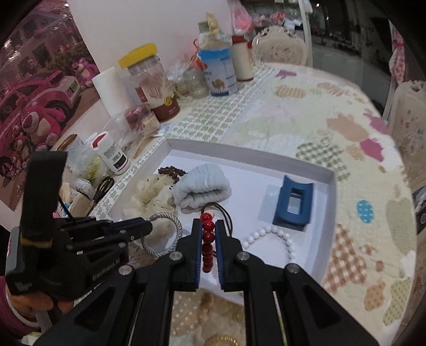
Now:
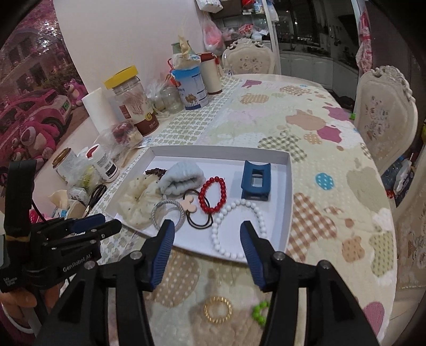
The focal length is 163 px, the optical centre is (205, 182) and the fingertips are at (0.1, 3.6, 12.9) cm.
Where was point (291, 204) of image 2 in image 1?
[331, 240]
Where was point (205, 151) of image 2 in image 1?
[234, 153]
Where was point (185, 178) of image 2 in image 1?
[206, 189]
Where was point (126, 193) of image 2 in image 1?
[133, 196]
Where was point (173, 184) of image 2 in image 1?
[191, 196]
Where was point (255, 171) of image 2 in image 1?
[294, 190]
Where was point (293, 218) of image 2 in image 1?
[329, 258]
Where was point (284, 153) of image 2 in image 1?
[328, 171]
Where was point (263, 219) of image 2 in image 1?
[295, 255]
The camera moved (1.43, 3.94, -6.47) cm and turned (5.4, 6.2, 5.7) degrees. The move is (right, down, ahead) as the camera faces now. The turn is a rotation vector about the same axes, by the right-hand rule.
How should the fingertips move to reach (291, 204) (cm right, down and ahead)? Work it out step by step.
Same point in image 1: (331, 240)
Lens distortion: too large to triangulate
Estimated depth ≈ 20.7 cm
Right of the camera ≈ 12.3 cm
Down from the camera ≈ 3.1 cm
Offset = (right, down, depth) - fingertips = (12.3, 3.1, 20.7) - (0.1, 3.6, 12.9) = (12.2, -0.5, 7.8) cm
Would closing now pinch that exact spot? no
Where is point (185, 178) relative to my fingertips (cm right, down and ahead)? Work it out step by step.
Same point in image 1: (206, 189)
Lens distortion: small
With the camera's turn undone = (206, 189) rotated by (-5.4, -6.2, -5.7) degrees = (190, 205)
Parallax in y = 205 - 178 = 27 px
Pixels from centre = 205 - 182 = 23 px
Depth = (focal length · move down - pixels from centre · move ahead) / parallax = (163 · 3.94 - 23 · (-6.47)) / 27 = (642.22 - (-148.81)) / 27 = 791.03 / 27 = 29.3 cm
Right of the camera = (x - centre x) · depth / focal length = (185 - 205) · 29.3 / 163 = -3.6 cm
Down from the camera = (y - centre y) · depth / focal length = (178 - 182) · 29.3 / 163 = -0.7 cm
Offset = (right, down, depth) - fingertips = (-3.6, -0.7, 29.3) - (0.1, 3.6, 12.9) = (-3.7, -4.3, 16.4) cm
Would closing now pinch that exact spot? no
